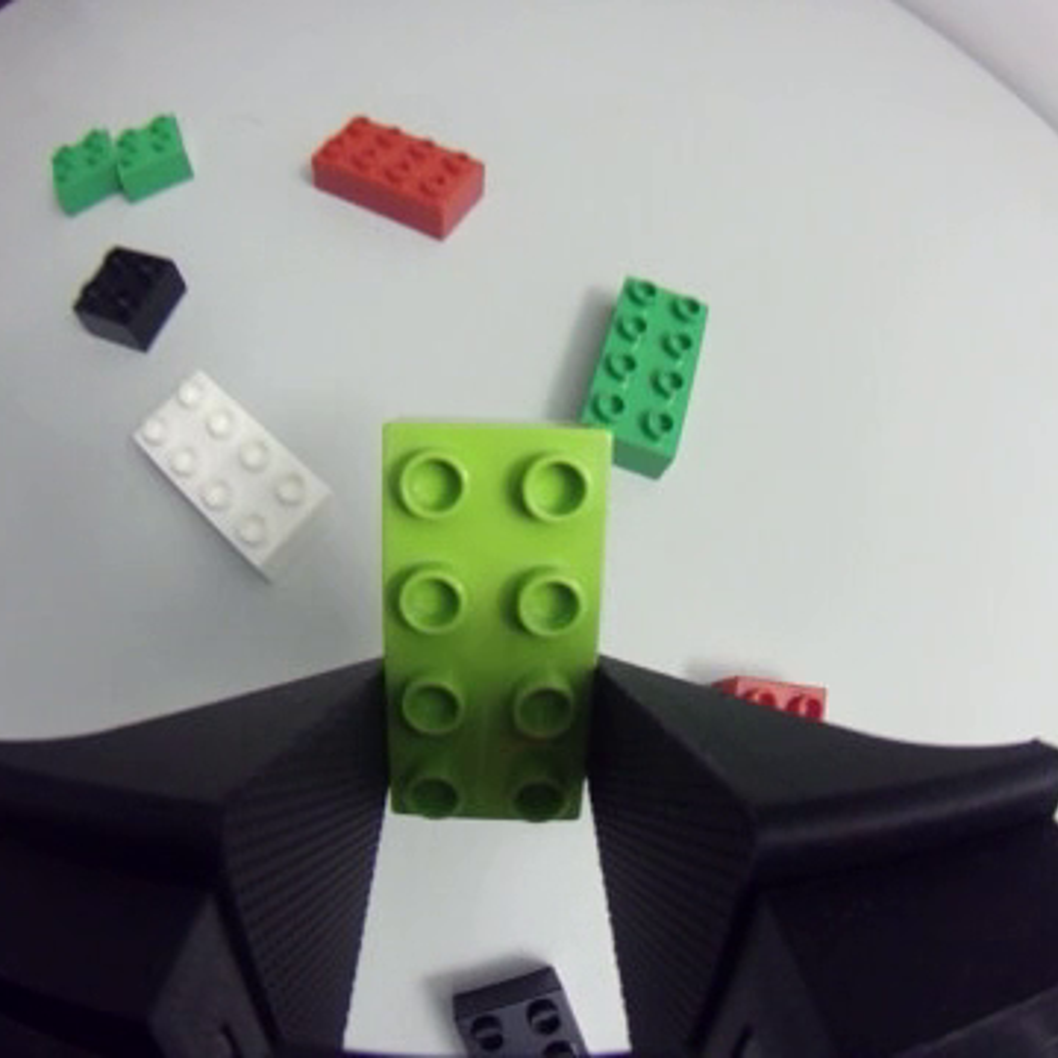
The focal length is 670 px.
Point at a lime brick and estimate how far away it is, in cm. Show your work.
Position in the image: (498, 601)
Edges: (384, 618), (598, 624)
Span in the image = √((598 − 384)² + (624 − 618)²) = 214 px
Actual span ≈ 3.2 cm
Distance = focal length × actual span ÷ span in the image = 670 × 3.2 ÷ 214 = 10.0 cm
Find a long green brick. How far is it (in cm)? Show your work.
Position in the image: (648, 374)
Edges: (598, 362), (690, 393)
Span in the image = √((690 − 598)² + (393 − 362)²) = 97 px
Actual span ≈ 3.1 cm
Distance = focal length × actual span ÷ span in the image = 670 × 3.1 ÷ 97 = 21.4 cm
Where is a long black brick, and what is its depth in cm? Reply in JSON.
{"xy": [530, 1009], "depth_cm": 14.5}
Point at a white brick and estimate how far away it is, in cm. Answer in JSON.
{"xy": [242, 468], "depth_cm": 18.7}
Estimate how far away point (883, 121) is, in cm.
31.1
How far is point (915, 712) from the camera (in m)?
0.193
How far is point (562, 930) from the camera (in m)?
0.165
